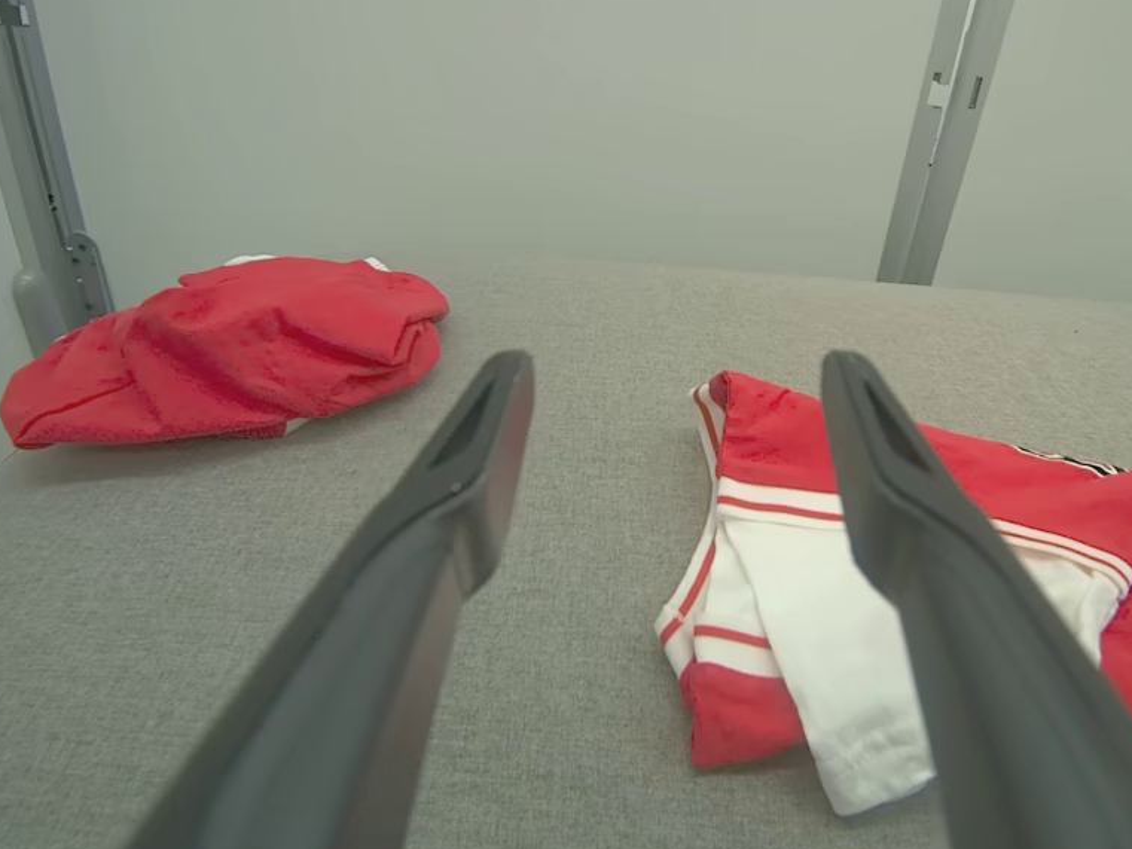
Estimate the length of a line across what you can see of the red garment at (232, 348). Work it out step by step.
Physical size ≈ 18.6 cm
Opposite edges: (34, 360), (438, 337)
Apparent size = √((438 - 34)² + (360 - 337)²) = 405 px
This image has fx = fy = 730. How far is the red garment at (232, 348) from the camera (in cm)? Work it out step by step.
Depth = focal length · physical size / apparent size = 730 · 18.6 / 405 = 33.5 cm
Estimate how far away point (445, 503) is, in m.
0.077
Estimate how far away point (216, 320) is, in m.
0.312
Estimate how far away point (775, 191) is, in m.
0.855
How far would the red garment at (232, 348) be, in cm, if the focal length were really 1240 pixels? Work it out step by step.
Depth = focal length · physical size / apparent size = 1240 · 18.6 / 405 = 56.9 cm
